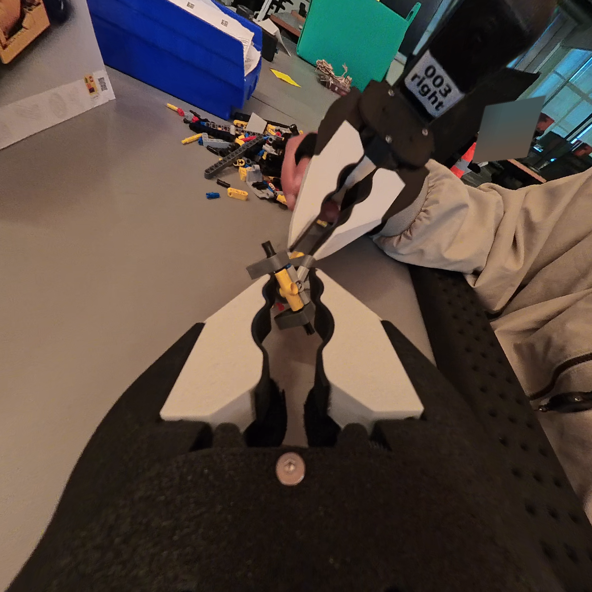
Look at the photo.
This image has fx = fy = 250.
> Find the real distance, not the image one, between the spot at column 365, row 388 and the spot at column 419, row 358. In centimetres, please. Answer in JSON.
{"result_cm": 2.3}
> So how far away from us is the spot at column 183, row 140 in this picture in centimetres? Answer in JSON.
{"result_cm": 31.6}
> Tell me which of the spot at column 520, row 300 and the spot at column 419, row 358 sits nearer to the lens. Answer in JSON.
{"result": "spot at column 419, row 358"}
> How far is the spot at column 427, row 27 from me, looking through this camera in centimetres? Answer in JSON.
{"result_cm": 411.2}
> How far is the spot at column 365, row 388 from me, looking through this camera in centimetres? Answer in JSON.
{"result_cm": 7.0}
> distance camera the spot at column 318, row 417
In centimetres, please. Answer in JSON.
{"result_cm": 17.8}
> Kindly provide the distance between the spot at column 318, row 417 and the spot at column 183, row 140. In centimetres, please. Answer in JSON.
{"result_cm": 35.4}
